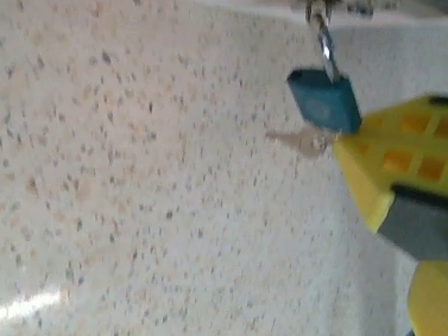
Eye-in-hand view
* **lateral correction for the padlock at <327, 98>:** right
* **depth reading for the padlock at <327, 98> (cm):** 17.1
